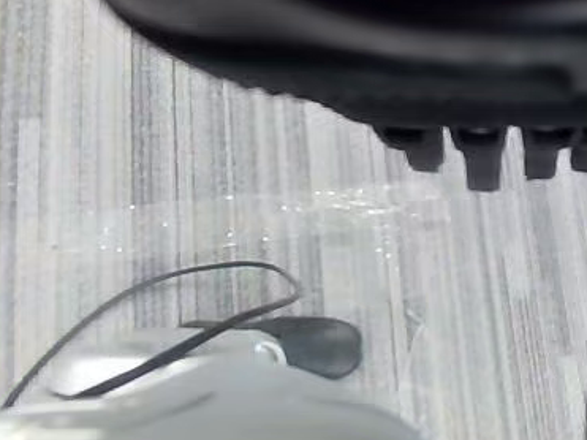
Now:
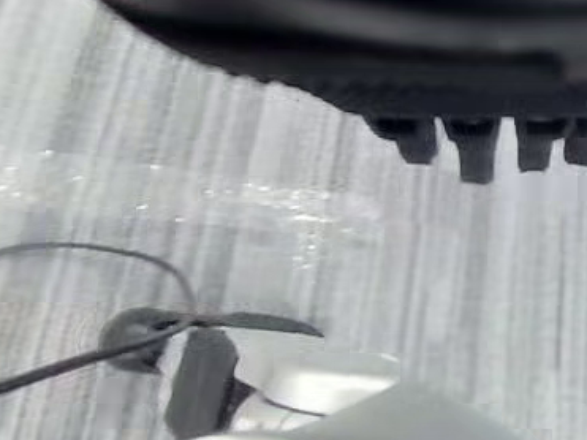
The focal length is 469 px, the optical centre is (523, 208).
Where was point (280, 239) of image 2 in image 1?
[359, 236]
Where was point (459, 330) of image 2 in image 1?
[541, 283]
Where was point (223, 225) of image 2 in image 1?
[306, 235]
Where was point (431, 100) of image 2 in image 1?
on the gripper
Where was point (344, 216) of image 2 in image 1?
[408, 202]
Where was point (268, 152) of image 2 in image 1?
[324, 158]
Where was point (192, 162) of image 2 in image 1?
[260, 184]
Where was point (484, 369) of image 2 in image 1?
[574, 314]
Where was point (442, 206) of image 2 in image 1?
hidden
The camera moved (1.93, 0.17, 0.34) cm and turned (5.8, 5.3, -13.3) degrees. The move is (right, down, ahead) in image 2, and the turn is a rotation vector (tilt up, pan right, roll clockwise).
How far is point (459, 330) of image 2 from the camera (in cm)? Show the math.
Match in image 1: (541, 283)
Lens distortion: small
With the camera's turn undone = (541, 283) rotated by (-5.8, -5.3, 13.3) degrees = (474, 330)
Parallax in x = 474 - 459 = 15 px
Pixels from centre = 474 - 523 = -49 px
Depth = (focal length × move right - pixels from centre × move ahead) / parallax = (469 × 1.93 - (-49) × 0.34) / 15 = (905.17 - (-16.66)) / 15 = 921.83 / 15 = 61.5 cm
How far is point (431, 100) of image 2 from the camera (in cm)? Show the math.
Match in image 1: it moves with the camera, so can't triangulate
Depth by eye ≈ 6.2 cm
